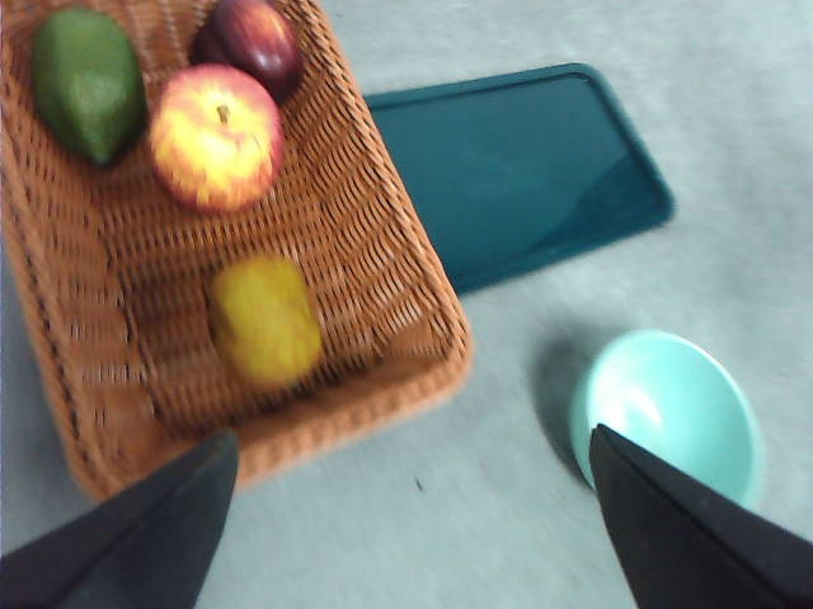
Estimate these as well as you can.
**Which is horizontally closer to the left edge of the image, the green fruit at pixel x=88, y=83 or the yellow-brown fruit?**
The green fruit.

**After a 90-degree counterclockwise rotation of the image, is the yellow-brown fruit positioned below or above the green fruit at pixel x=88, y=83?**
Above.

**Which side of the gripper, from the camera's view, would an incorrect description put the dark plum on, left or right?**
Right.

